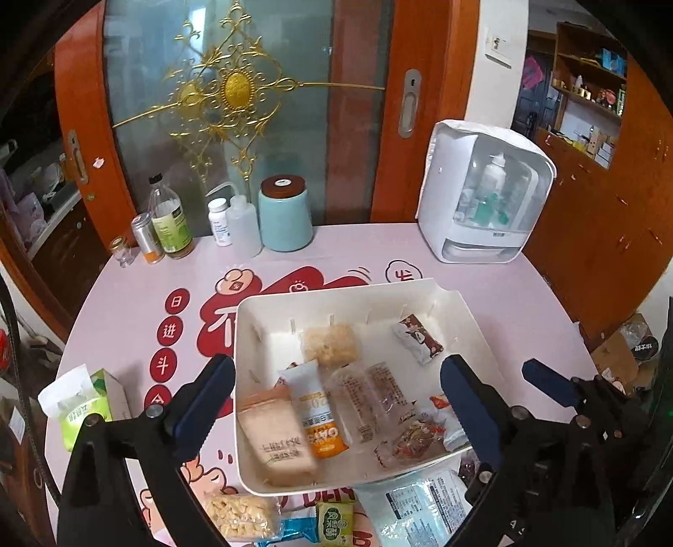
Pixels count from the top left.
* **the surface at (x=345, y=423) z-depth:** 27 centimetres.
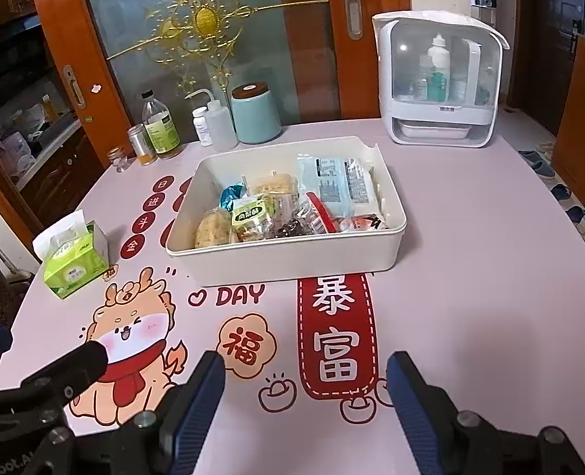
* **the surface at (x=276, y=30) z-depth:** 66 centimetres.
